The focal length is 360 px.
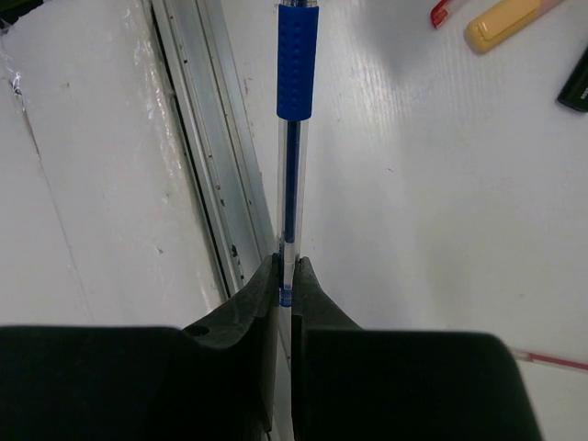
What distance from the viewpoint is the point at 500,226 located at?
29.0 cm

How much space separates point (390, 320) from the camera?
321mm

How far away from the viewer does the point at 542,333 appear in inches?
11.81

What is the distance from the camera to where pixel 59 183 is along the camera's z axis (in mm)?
351

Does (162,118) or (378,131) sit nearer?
(378,131)

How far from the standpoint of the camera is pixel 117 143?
32.9cm

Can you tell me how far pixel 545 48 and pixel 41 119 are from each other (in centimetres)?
43.6

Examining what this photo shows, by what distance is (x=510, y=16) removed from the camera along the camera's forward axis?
0.818 ft

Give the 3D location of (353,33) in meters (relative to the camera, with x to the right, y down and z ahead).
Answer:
(0.040, -0.145, 0.283)

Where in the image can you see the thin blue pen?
(295, 64)

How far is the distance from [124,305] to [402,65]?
0.34 m

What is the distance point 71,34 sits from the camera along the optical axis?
1.036 feet

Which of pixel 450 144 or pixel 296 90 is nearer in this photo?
pixel 296 90

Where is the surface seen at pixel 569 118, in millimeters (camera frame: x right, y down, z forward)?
(200, -75, 268)

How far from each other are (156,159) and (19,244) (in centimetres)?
19.1

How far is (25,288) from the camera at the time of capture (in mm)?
384

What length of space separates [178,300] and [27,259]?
17.8 centimetres

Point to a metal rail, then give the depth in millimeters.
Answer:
(197, 138), 338 millimeters

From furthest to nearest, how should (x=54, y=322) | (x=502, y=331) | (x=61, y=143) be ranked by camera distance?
(x=54, y=322) → (x=61, y=143) → (x=502, y=331)
